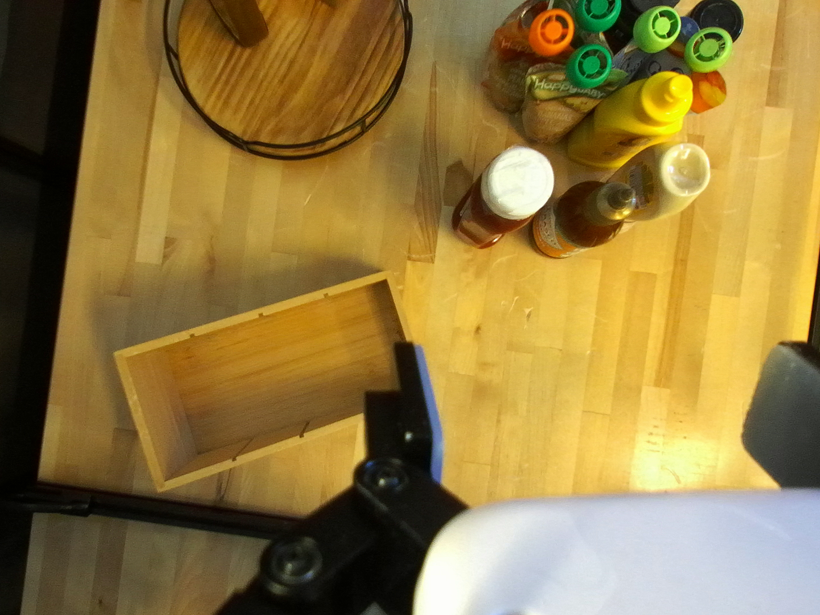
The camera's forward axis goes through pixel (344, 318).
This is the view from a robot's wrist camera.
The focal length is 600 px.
Question: xyz of the yellow squeeze bottle relative to the camera, in cm, axes x right, y down, z forward.
Answer: 23.8, -16.3, 49.1

Question: What are the camera-frame x, y, z coordinates of the white-lidded jar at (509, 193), in cm? The axes are x right, y down, z forward.
Answer: 12.8, -9.8, 46.5

